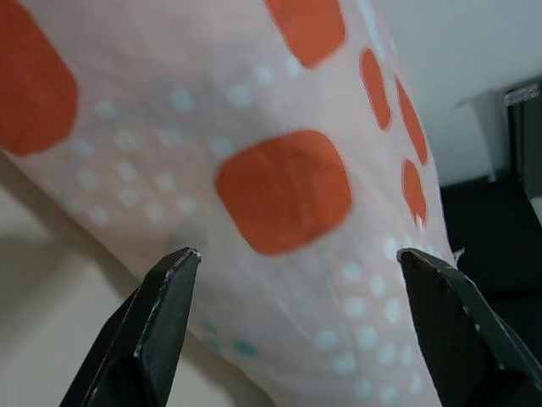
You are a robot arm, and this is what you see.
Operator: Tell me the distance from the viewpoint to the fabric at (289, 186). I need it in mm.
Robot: 143
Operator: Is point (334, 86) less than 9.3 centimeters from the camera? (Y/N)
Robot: N.
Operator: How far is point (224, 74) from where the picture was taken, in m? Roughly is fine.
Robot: 0.12
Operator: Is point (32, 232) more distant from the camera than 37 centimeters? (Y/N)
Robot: N.
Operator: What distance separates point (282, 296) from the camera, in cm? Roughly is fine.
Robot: 17
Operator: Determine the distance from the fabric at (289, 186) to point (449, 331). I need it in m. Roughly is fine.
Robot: 0.08
